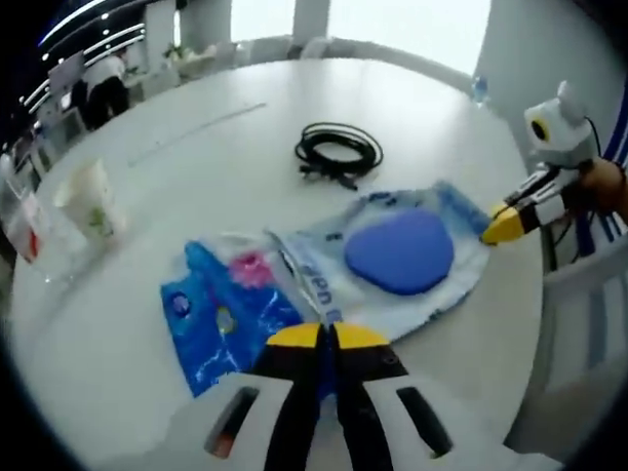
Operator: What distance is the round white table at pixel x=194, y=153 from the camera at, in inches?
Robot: 10.3 in
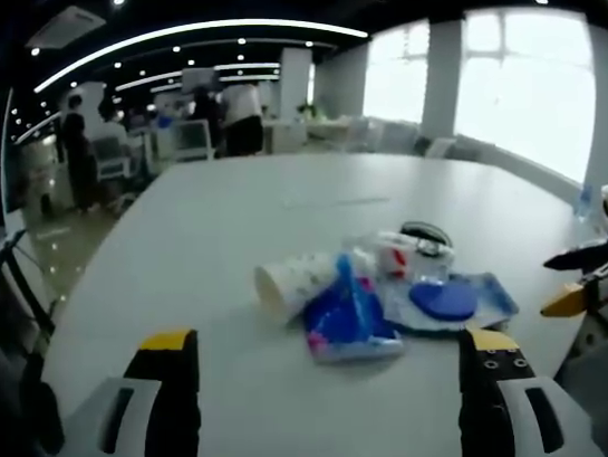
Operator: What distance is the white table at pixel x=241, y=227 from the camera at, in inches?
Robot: 18.3 in
